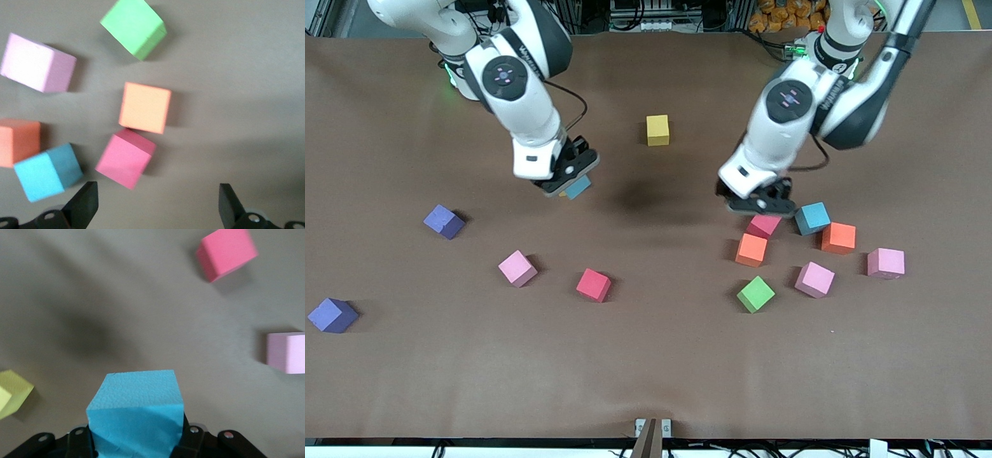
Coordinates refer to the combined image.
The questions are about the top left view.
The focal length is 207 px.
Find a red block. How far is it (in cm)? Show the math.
Location: (127, 157)
Edge pixels: (106, 146), (145, 168)
Size in pixels = sqrt((145 - 106)^2 + (168 - 146)^2) = 45 px
Real size: about 6.2 cm
Depth = focal length * real size / size in pixels = 207 * 6.2 / 45 = 28.5 cm
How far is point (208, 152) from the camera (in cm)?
34.4
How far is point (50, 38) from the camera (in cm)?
33.2
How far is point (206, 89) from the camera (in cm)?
33.1
